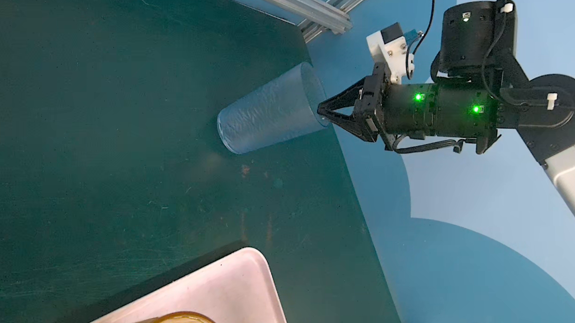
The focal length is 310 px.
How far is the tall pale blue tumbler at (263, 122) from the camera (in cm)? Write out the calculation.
Physical size ~ 15.5 cm
Edge pixels: (225, 145), (322, 89)
Apparent size = sqrt((322 - 225)**2 + (145 - 89)**2) = 112 px
Distance = focal length * physical size / apparent size = 310 * 15.5 / 112 = 42.9 cm
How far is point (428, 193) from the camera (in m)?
0.652
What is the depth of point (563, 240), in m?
0.535
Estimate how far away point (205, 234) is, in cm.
37.5
